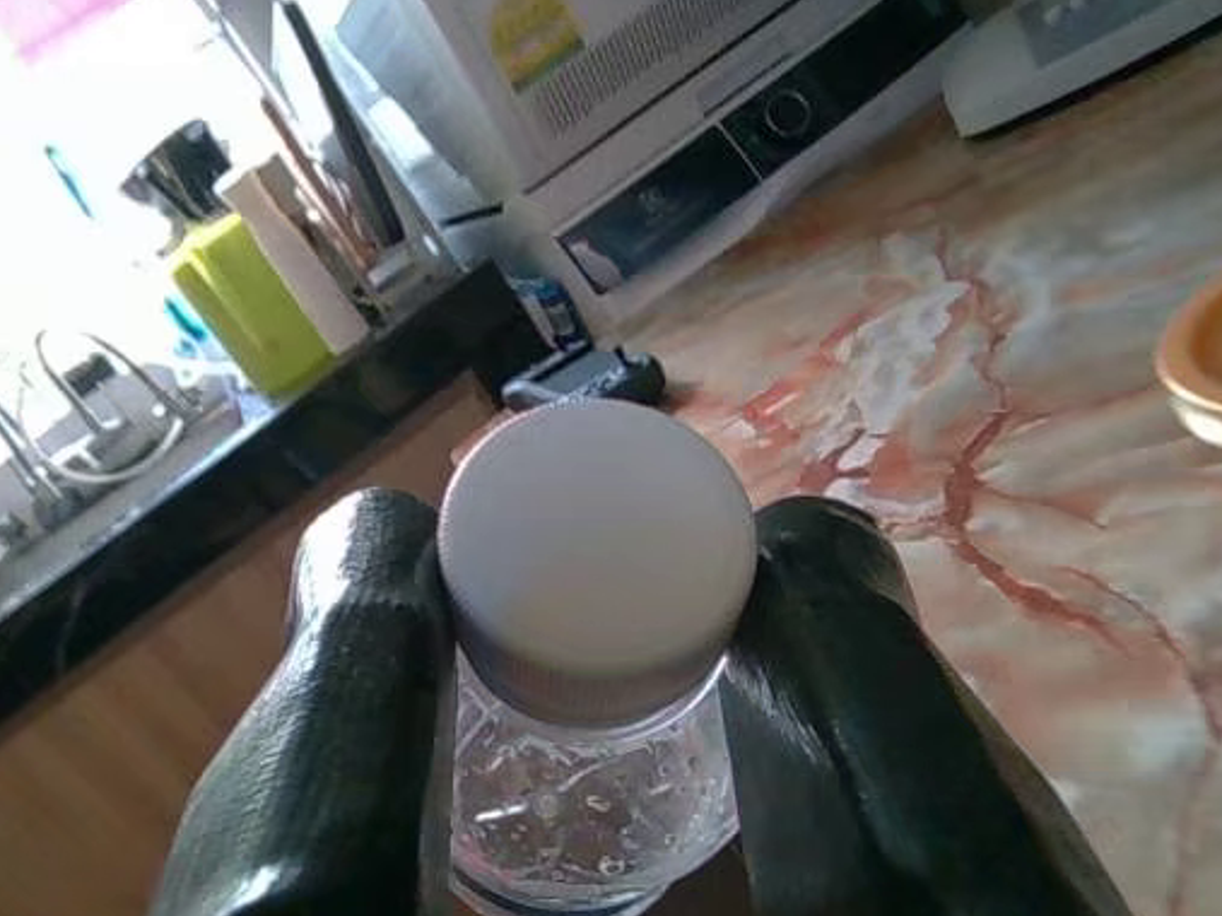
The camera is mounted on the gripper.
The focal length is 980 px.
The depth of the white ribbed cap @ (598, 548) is 8.7 cm.
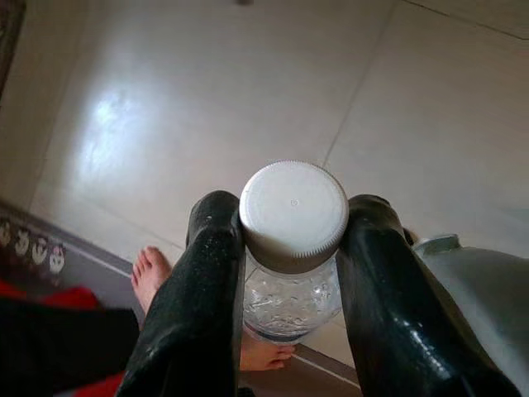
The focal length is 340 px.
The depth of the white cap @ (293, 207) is 8.3 cm.
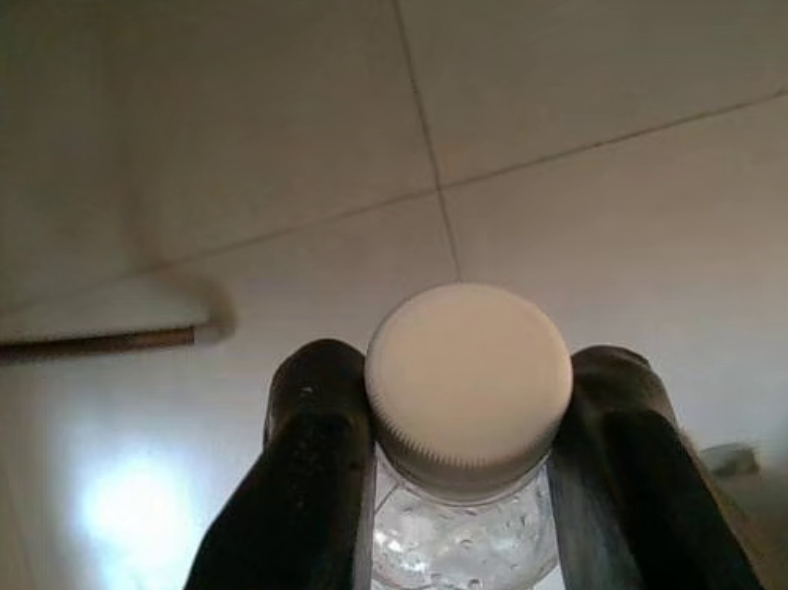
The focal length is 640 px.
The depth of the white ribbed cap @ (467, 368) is 8.4 cm.
